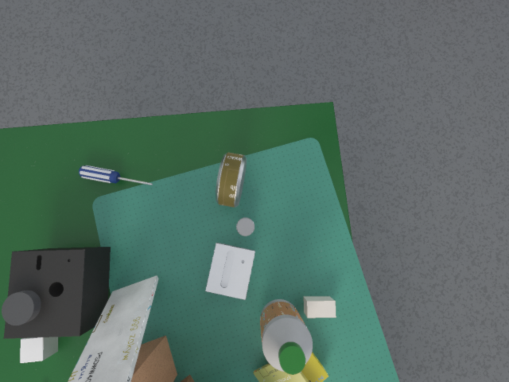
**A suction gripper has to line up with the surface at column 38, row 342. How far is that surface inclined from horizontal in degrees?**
1°

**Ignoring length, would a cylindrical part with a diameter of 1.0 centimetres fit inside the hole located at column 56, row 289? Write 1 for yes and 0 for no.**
1

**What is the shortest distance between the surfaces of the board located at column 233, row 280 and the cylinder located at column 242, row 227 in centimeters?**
2.1 centimetres

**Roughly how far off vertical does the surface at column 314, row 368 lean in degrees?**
89°

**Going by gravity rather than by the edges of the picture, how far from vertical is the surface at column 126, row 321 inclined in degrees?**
27°

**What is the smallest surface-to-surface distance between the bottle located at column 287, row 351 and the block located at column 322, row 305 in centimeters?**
1.0 centimetres

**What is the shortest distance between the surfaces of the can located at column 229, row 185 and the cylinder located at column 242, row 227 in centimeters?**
2.0 centimetres

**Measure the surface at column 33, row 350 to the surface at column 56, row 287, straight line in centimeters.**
10.9 centimetres

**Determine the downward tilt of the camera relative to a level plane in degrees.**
82°

